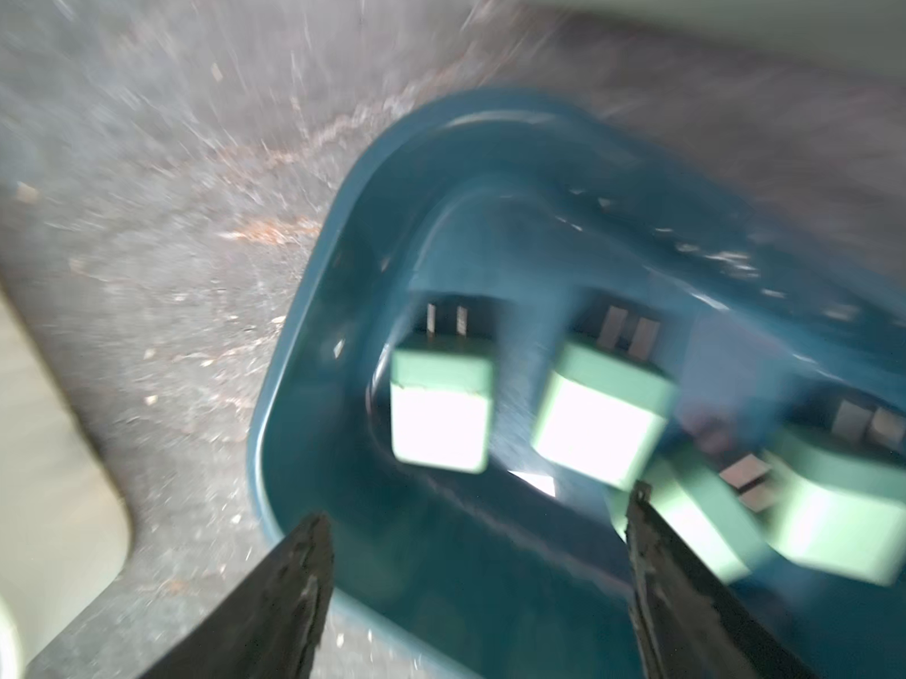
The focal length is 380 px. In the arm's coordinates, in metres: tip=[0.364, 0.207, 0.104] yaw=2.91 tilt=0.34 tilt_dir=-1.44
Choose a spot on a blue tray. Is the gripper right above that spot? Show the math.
Blue tray: at (502, 204)
Going straight down, the gripper lands at: (499, 416)
Offset right in the image ~ 0.000 m
Offset up in the image ~ 0.089 m
Image right, in the arm's axes = (cos(yaw), sin(yaw)) = (cos(2.91), sin(2.91)) = (-0.973, 0.230)
Image up, in the arm's axes = (-sin(yaw), cos(yaw)) = (-0.230, -0.973)
Move = offset right * image right + offset up * image up = 0.000 * (-0.973, 0.230) + 0.089 * (-0.230, -0.973) = (-0.020, -0.087) m
Target = tip + move = (0.364, 0.207) + (-0.020, -0.087) = (0.344, 0.120) m
Distance to move = sqrt((-0.020)**2 + (-0.087)**2) = 0.089 m
Lined up (within 0.02 m)? 0.089 >= 0.02, so no
